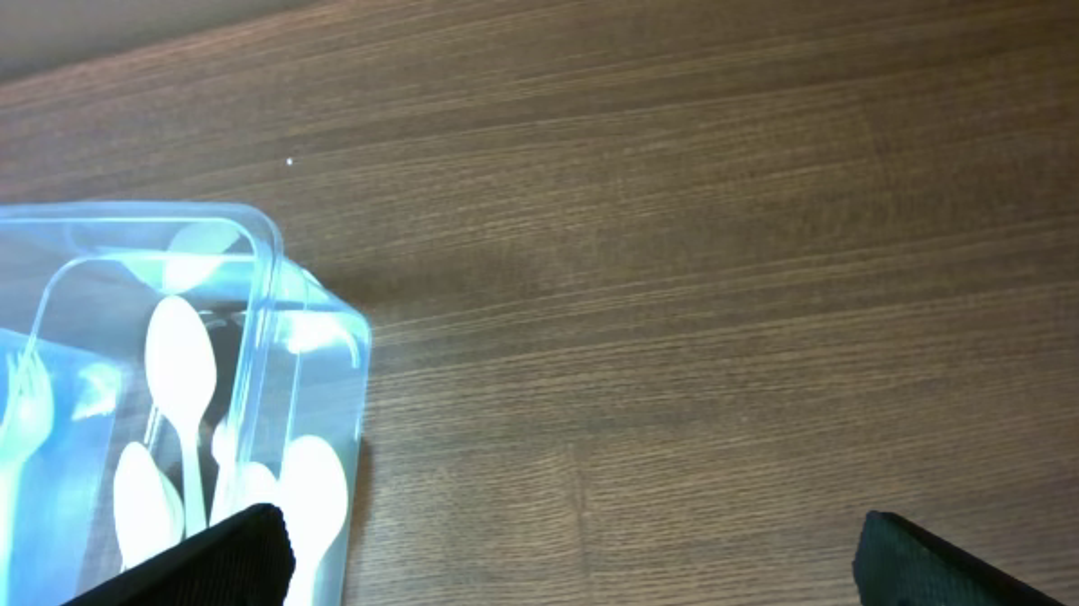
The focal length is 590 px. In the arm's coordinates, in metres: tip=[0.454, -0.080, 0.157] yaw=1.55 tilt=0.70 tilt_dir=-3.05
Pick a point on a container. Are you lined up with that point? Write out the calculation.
Container: at (98, 258)
Going straight down, the gripper lands at: (608, 502)
Error right in the picture ≈ -0.212 m
Error up in the picture ≈ 0.096 m
Picture right, in the arm's axes = (cos(yaw), sin(yaw)) = (cos(1.55), sin(1.55)) = (0.021, 1.000)
Picture up, in the arm's axes = (-sin(yaw), cos(yaw)) = (-1.000, 0.021)
Move = error right × picture right + error up × picture up = -0.212 × (0.021, 1.000) + 0.096 × (-1.000, 0.021) = (-0.100, -0.210) m
Target = tip + move = (0.454, -0.080) + (-0.100, -0.210) = (0.354, -0.290) m
Length of the move = √((-0.100)² + (-0.210)²) = 0.233 m
Lined up (within 0.02 m)? 0.233 ≥ 0.02, so no
